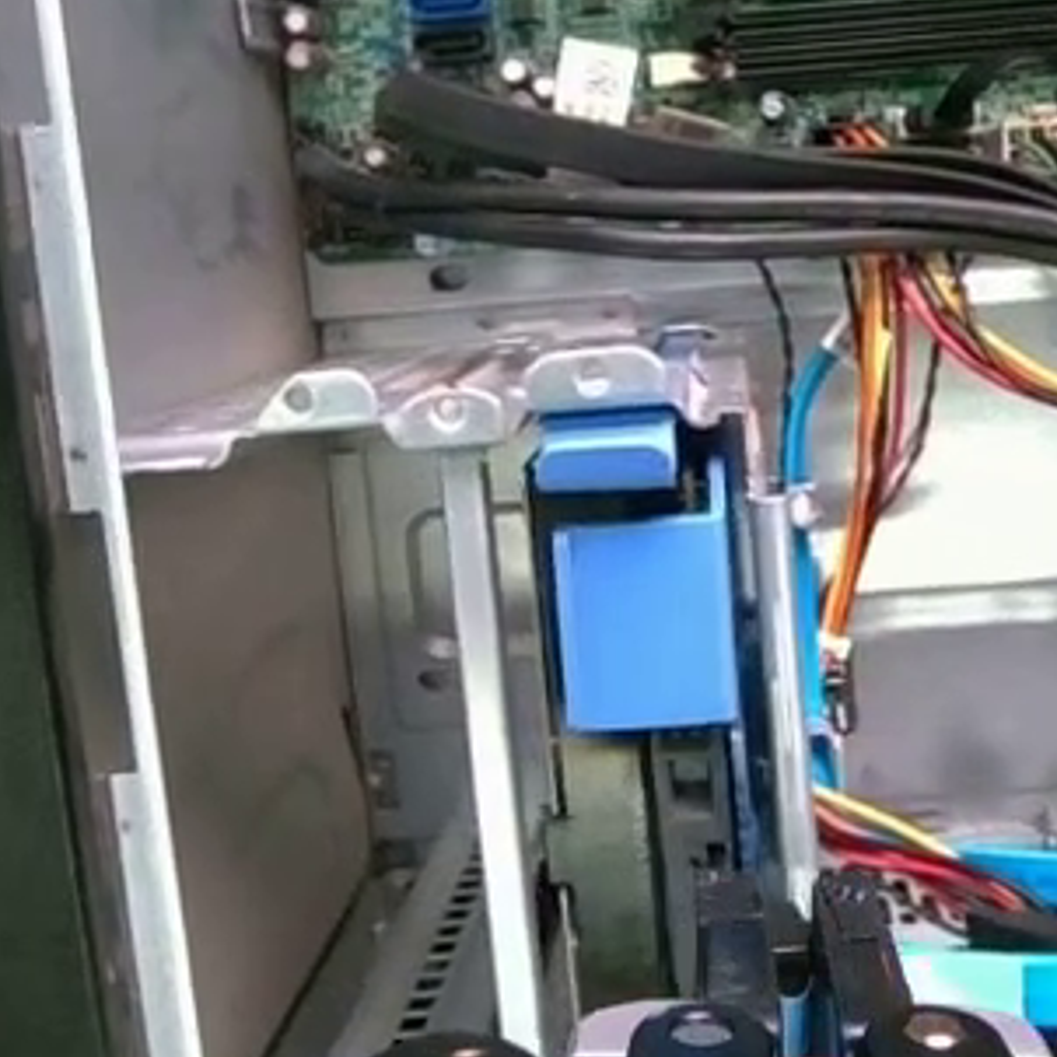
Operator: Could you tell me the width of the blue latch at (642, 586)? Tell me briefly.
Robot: Close to 0.022 m.
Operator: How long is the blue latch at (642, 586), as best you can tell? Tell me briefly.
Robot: Around 0.040 m, longest side.
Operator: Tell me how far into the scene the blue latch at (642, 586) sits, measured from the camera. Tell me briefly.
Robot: About 0.170 m.
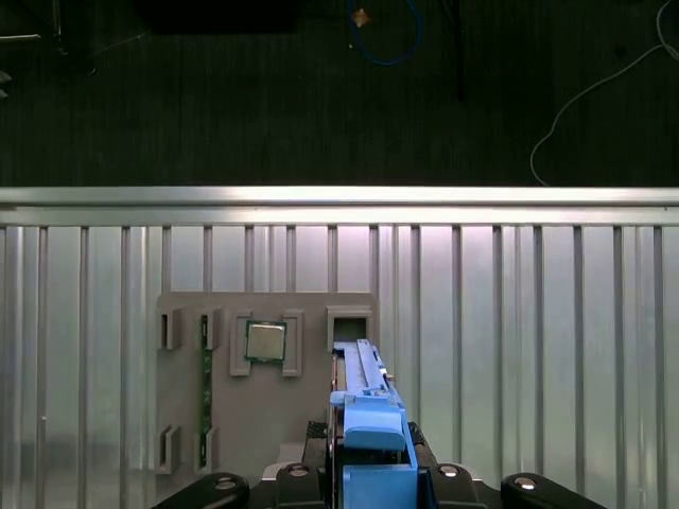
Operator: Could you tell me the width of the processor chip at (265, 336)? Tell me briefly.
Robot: Close to 0.034 m.
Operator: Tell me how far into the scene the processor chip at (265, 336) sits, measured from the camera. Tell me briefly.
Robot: About 0.378 m.
